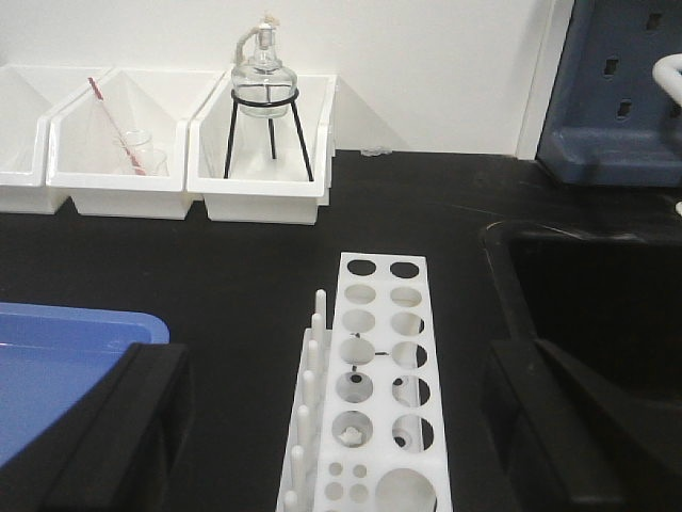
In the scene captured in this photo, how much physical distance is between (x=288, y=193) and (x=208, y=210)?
0.111 meters

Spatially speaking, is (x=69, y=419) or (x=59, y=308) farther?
(x=59, y=308)

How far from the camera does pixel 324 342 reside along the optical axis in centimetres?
42.9

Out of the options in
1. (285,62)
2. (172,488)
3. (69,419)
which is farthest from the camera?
(285,62)

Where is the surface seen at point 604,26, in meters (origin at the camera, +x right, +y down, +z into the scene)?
(0.325, -0.264, 0.658)

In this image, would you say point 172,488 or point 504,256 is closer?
point 172,488

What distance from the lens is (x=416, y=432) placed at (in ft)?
1.001

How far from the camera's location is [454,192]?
2.309ft

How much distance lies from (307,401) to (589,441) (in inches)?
11.03

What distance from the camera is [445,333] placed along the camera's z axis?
496 mm

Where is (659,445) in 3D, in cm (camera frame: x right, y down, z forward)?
(4.5, 2.9, 7.6)

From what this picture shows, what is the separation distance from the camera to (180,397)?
0.345 feet

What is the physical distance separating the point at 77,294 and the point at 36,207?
17.7 cm

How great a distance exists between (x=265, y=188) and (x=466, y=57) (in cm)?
34.3

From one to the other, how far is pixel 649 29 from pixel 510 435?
722 mm

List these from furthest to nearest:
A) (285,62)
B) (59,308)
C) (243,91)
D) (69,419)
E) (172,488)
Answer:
1. (285,62)
2. (243,91)
3. (59,308)
4. (172,488)
5. (69,419)

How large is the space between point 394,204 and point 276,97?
0.198 m

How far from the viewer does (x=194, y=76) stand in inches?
29.27

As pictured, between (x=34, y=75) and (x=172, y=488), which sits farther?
(x=34, y=75)

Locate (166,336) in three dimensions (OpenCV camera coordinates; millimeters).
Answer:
(-146, 81, 444)

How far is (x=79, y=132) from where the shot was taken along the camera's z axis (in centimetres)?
63.7

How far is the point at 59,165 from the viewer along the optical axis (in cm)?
59.9

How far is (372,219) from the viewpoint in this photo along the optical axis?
0.649m
